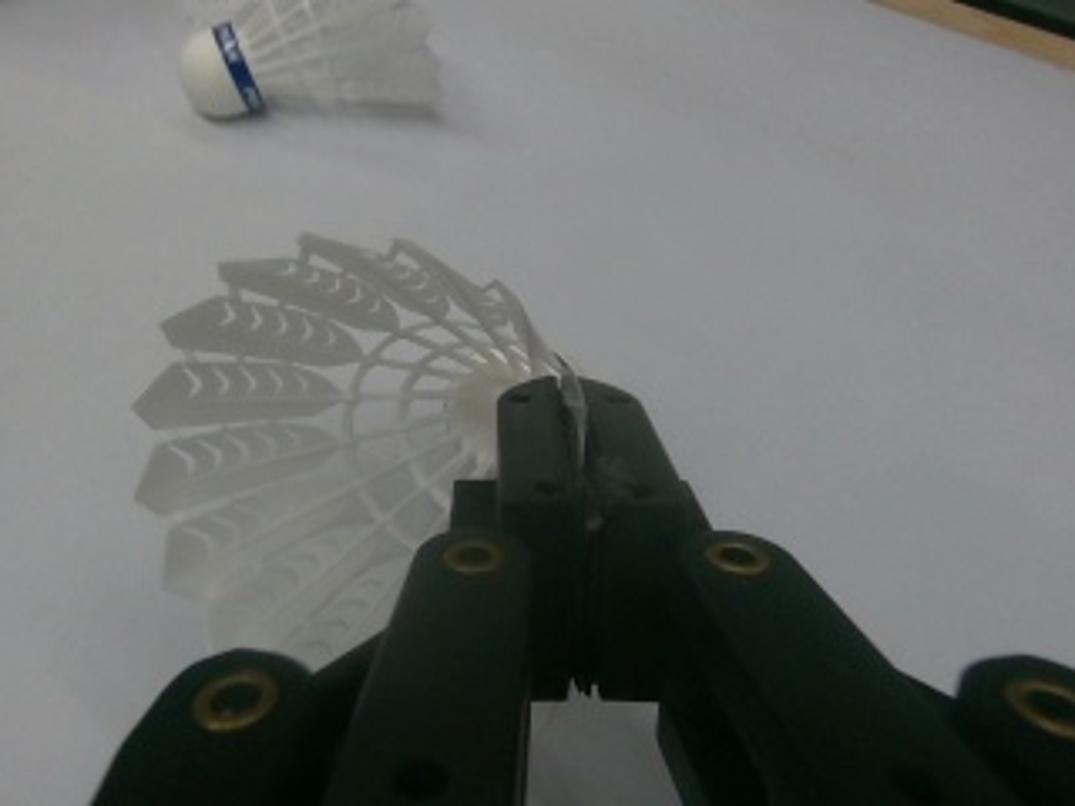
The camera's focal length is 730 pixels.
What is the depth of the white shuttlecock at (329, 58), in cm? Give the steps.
Real size ≈ 7.9 cm
Endpoints: (183, 58), (435, 58)
Size in pixels = 435 - 183 = 252 px
Distance = focal length × real size / size in pixels = 730 × 7.9 / 252 = 22.9 cm
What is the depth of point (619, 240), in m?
0.23
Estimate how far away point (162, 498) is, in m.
0.15
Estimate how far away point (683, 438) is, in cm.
18.0
